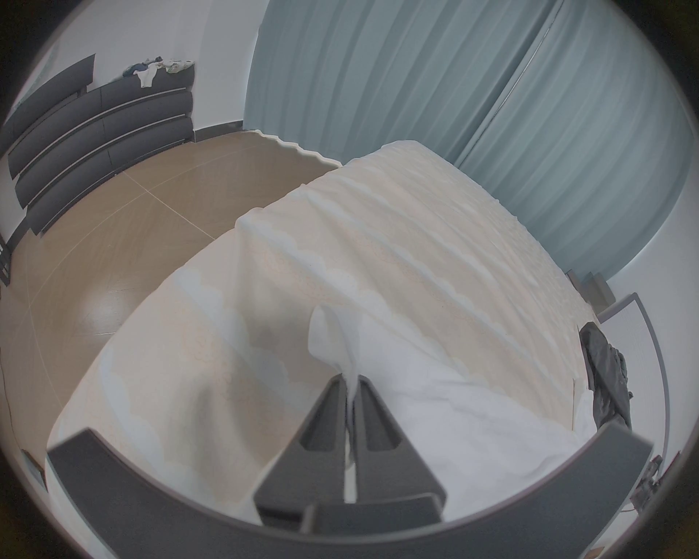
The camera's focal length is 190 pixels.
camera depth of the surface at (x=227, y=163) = 86.5 centimetres.
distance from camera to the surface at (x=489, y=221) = 39.4 centimetres.
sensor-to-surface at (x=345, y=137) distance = 110.5 centimetres.
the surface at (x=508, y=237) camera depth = 40.2 centimetres.
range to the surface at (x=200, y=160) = 80.7 centimetres.
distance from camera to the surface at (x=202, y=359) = 7.5 centimetres.
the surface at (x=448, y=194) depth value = 37.1 centimetres.
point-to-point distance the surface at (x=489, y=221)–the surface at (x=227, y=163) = 126.7 centimetres.
